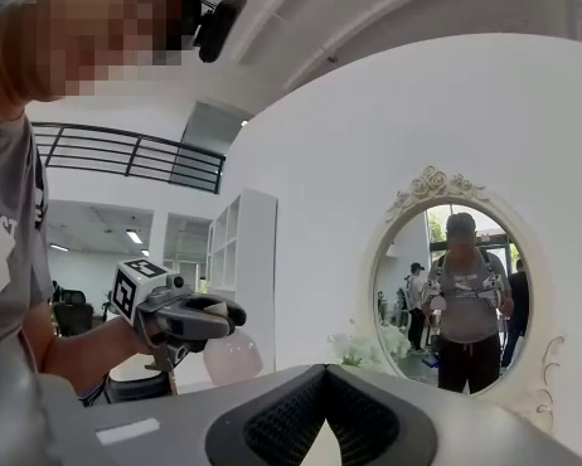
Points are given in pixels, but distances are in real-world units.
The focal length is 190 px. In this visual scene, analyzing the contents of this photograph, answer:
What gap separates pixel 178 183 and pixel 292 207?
2967mm

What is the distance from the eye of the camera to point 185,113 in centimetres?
364.8

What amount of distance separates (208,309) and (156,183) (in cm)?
341.6

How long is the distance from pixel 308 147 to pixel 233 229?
738mm

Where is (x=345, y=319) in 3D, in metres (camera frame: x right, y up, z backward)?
(0.209, -0.337, -0.675)

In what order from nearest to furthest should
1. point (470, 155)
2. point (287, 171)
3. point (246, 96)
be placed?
point (470, 155), point (287, 171), point (246, 96)

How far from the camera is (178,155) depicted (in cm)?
332.2

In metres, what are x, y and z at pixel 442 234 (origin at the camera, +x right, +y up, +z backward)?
(0.428, 0.010, -0.443)

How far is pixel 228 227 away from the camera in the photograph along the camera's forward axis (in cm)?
142.7

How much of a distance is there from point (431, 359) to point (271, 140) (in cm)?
192.5

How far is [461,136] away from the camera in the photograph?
42.2 centimetres

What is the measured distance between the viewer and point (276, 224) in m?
1.332

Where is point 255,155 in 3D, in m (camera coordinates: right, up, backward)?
(-0.391, 0.823, -2.044)

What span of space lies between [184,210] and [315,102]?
2565mm

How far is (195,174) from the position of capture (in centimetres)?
344.3

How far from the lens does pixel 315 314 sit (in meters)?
0.825

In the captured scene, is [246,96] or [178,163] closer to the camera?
[178,163]

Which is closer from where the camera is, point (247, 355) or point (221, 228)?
point (247, 355)

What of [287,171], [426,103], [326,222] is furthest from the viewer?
[287,171]

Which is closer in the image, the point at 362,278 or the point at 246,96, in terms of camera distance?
the point at 362,278

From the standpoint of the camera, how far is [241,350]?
0.729 ft

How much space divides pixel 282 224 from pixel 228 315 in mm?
1013

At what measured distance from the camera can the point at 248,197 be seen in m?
1.294
